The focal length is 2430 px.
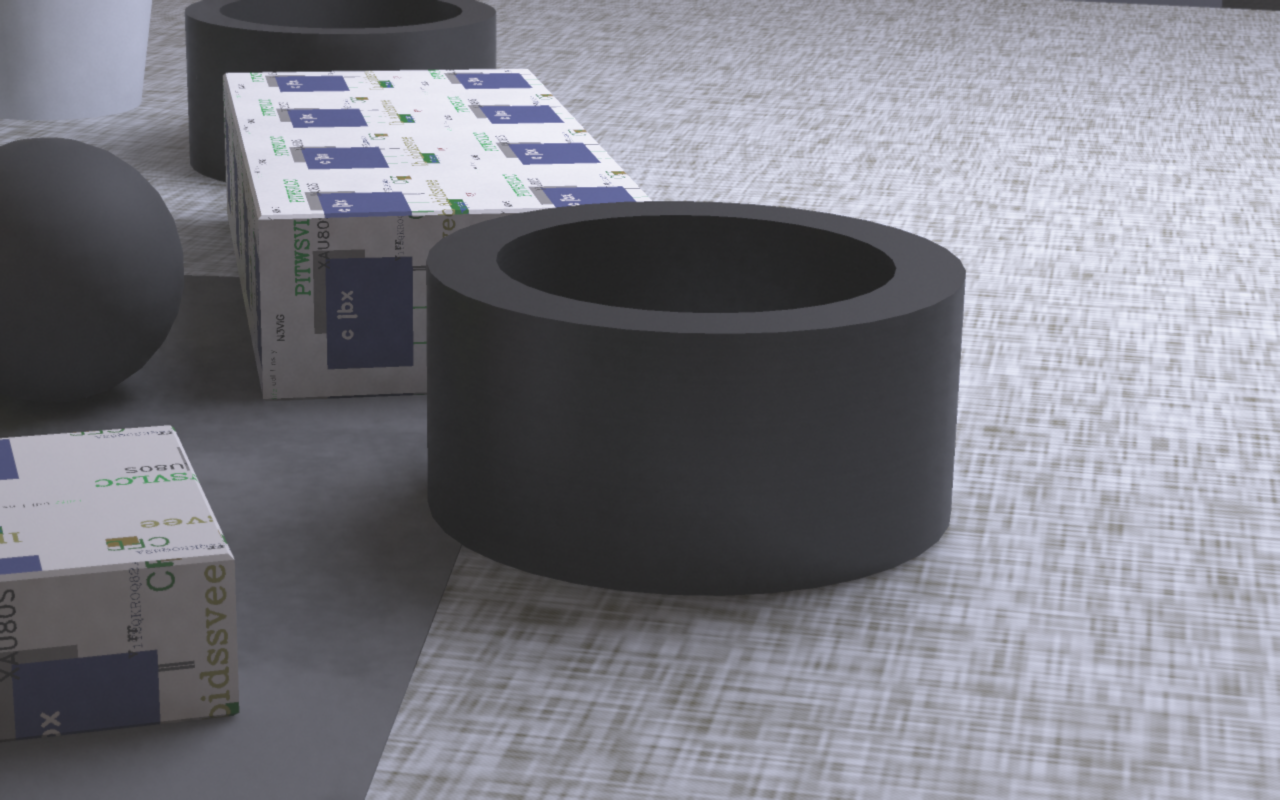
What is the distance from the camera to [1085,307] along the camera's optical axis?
2.047 ft

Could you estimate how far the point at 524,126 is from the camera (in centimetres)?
61.9

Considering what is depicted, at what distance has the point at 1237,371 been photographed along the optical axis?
571 mm

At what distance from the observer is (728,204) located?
50.9 centimetres

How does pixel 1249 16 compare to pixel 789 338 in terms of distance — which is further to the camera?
pixel 1249 16

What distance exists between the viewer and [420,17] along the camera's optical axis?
79.6cm

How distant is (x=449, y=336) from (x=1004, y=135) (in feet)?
1.433

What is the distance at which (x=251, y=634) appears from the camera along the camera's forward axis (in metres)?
0.408

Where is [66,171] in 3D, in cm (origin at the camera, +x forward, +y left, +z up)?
(50.4, 11.9, 4.7)

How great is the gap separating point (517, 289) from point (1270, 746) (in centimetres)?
15.4

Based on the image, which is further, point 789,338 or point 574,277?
point 574,277

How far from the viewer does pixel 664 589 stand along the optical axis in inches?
16.87

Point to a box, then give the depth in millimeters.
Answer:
[378,206], 529 millimeters

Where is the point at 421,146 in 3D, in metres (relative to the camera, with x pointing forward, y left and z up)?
(0.592, 0.053, 0.062)

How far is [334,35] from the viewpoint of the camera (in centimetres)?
71.9

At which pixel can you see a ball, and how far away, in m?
[81, 270], 0.498 m

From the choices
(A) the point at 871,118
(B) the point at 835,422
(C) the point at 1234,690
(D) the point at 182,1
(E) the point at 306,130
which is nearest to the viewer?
(C) the point at 1234,690

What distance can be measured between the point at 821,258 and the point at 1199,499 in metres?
0.089

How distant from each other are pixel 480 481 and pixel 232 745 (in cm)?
8.9
